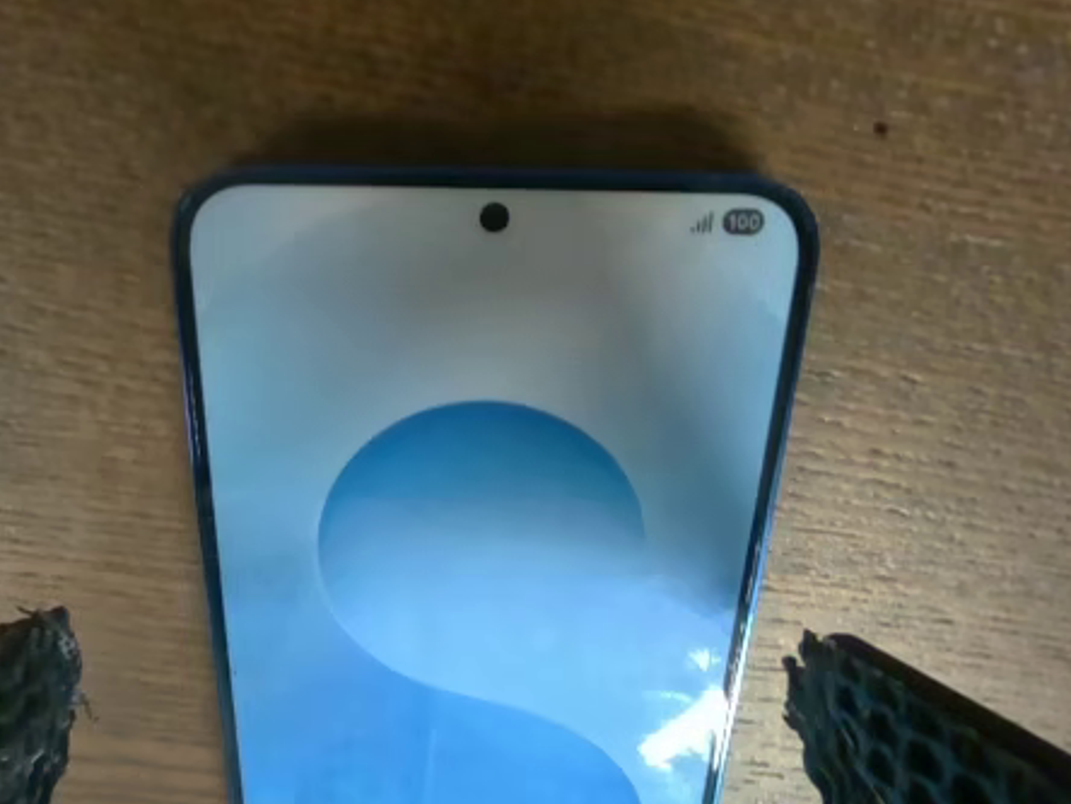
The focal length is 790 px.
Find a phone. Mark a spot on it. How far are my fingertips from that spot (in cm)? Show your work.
Where the fingertips would meet: pixel (442, 670), depth ≈ 9.5 cm
Phone: pixel (493, 344), depth ≈ 9.7 cm
Forward = object depth - fingertip depth = 9.7 - 9.5 = 0.2 cm
Right of the fingertips ≈ 0.6 cm
Down from the fingertips ≈ -4.0 cm
Distance = √(forward² + right² + down²) = √(0.2² + 0.6² + (-4.0)²) = 4.0 cm
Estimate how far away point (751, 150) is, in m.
0.097
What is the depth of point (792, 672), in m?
0.122
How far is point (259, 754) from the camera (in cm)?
12.0
